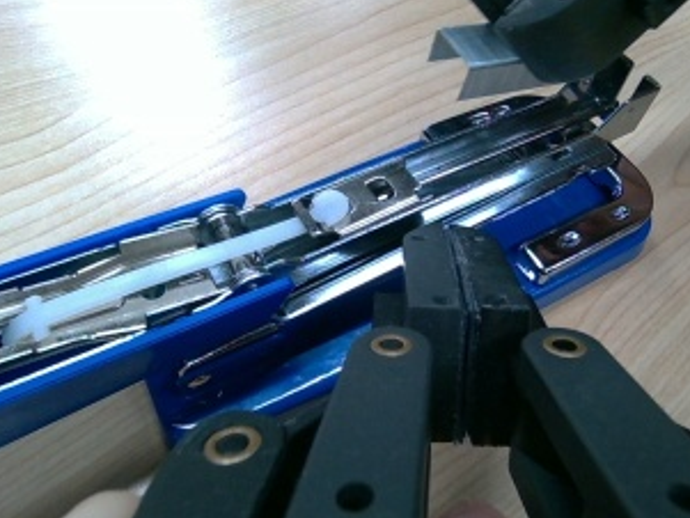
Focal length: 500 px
I'd like the distance from the camera to pixel (x=19, y=418).
[1] 8 cm [2] 16 cm
1
I'd like the distance from the camera to the staples at (x=477, y=56).
[1] 9 cm [2] 5 cm
1
I'd like the distance from the camera to pixel (x=672, y=377).
[1] 11 cm [2] 6 cm
1
I'd like the distance from the camera to pixel (x=367, y=283).
[1] 19 cm [2] 35 cm [3] 5 cm [4] 10 cm
4
I'd like the distance from the camera to pixel (x=670, y=202).
[1] 27 cm [2] 8 cm [3] 14 cm
3
I'd like the distance from the camera to pixel (x=56, y=475).
[1] 10 cm [2] 21 cm [3] 15 cm [4] 7 cm
1
